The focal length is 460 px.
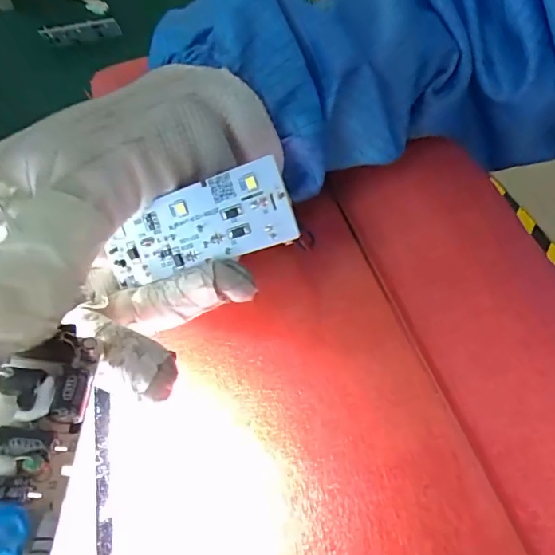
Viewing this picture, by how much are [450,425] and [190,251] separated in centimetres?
10.2

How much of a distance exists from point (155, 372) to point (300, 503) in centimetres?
6.2

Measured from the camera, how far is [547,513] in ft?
0.438

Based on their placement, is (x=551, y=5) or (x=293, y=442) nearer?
(x=293, y=442)

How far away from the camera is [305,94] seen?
17.5 centimetres

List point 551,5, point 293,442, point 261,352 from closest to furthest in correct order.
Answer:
1. point 293,442
2. point 261,352
3. point 551,5

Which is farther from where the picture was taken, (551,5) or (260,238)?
(551,5)

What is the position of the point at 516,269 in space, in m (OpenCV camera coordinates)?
(0.103, -0.003, 0.197)

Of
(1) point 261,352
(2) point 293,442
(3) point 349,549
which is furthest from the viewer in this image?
(1) point 261,352

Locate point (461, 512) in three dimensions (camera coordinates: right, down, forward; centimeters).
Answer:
(5.4, 6.9, 13.5)

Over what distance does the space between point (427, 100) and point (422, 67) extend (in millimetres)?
18

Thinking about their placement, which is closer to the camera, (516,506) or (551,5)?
(516,506)

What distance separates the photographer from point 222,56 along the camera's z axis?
164 mm

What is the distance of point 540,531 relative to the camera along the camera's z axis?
0.430ft

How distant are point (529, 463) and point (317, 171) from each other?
0.127m

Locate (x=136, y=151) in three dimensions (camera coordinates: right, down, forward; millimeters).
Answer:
(-40, -36, 129)

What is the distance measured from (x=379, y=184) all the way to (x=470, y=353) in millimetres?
92

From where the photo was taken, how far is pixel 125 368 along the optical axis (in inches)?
4.83

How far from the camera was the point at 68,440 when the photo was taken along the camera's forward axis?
10.9 cm

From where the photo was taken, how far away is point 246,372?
0.172 m

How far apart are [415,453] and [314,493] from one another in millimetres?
35

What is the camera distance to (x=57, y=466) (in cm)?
10.5

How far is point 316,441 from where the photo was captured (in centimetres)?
15.3
